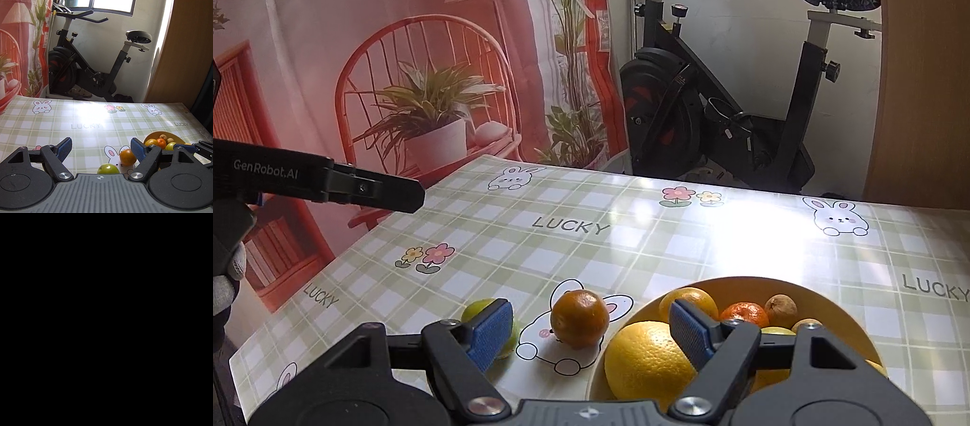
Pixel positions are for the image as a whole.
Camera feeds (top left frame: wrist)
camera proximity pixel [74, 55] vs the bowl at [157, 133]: bowl at [157, 133]
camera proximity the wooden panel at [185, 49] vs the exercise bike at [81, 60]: wooden panel
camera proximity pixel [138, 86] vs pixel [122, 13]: pixel [122, 13]
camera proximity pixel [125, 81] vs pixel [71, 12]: pixel [71, 12]
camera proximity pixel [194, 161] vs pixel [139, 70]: pixel [194, 161]
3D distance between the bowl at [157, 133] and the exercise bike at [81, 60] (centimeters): 91
